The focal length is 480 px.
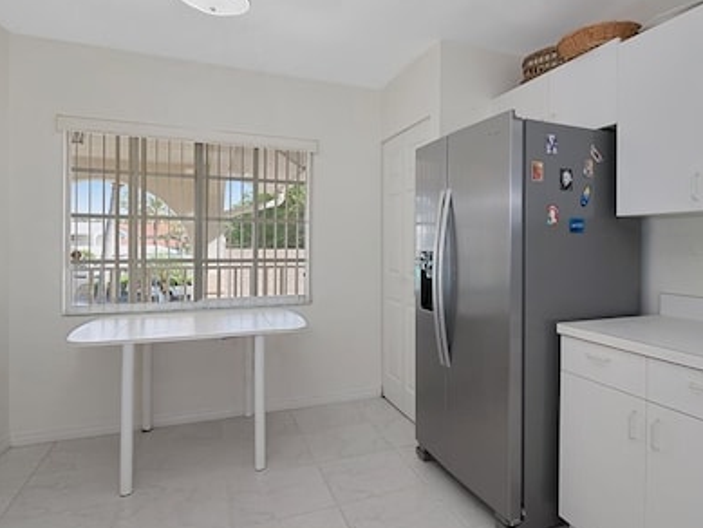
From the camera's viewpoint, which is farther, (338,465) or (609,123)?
(338,465)

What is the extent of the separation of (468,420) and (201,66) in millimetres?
3067

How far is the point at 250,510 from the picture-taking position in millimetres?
2391

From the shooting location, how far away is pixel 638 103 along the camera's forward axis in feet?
6.13

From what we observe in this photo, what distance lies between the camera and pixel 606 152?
2.05 meters

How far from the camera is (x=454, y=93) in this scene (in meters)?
3.02

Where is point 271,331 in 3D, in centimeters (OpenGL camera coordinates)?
(-41, -37, -270)

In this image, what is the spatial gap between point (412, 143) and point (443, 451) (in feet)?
6.87

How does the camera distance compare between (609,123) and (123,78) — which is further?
(123,78)

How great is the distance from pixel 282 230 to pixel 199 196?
0.63 metres

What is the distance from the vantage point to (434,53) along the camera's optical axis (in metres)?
3.07

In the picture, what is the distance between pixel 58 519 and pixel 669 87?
3265 mm

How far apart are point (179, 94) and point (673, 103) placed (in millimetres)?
3148

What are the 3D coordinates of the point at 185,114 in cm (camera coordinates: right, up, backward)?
(-113, 105, -365)

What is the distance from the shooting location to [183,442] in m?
3.30

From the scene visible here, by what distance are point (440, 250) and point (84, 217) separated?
8.25 feet

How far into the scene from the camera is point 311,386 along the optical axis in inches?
153

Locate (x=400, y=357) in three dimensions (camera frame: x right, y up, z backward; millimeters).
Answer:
(397, -712, -3632)

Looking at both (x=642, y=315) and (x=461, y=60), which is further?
(x=461, y=60)

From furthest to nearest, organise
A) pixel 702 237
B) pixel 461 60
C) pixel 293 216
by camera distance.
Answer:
1. pixel 293 216
2. pixel 461 60
3. pixel 702 237

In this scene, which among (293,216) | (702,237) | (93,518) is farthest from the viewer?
(293,216)

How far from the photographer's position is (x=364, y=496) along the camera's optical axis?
2.43 metres

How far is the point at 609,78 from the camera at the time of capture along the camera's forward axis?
2.03 metres
